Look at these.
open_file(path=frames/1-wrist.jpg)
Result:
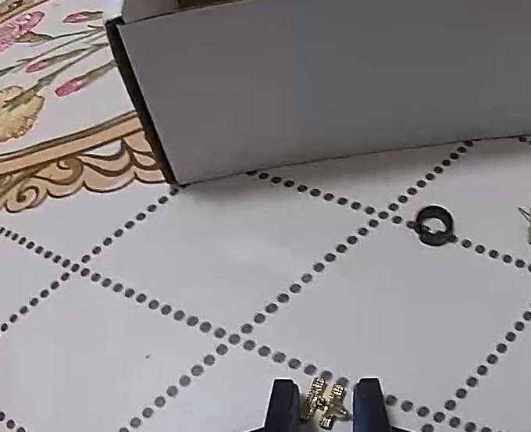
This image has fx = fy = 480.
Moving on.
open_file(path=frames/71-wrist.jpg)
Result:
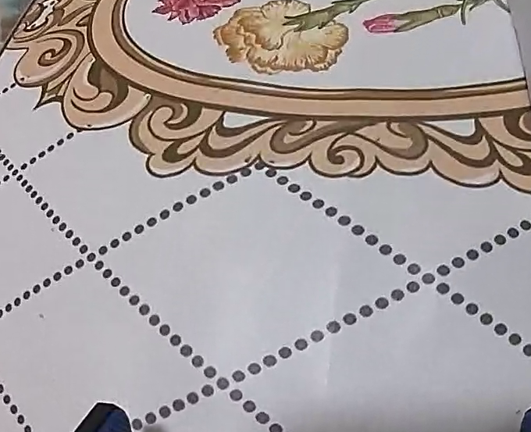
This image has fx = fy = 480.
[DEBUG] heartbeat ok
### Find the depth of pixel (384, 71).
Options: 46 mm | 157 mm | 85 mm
157 mm

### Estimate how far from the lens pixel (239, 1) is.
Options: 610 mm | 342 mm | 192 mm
192 mm

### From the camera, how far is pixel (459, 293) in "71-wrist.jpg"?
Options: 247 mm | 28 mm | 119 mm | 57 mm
119 mm

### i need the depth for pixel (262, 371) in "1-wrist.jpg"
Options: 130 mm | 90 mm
130 mm

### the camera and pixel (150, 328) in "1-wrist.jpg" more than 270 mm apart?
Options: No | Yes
No

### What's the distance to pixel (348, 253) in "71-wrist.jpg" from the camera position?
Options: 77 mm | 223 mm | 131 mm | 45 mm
131 mm

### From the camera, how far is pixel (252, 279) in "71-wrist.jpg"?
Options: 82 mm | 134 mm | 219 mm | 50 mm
134 mm

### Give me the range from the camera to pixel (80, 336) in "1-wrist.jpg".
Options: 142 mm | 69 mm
142 mm

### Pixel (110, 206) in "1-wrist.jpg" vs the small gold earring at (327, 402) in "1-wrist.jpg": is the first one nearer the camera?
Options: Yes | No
No

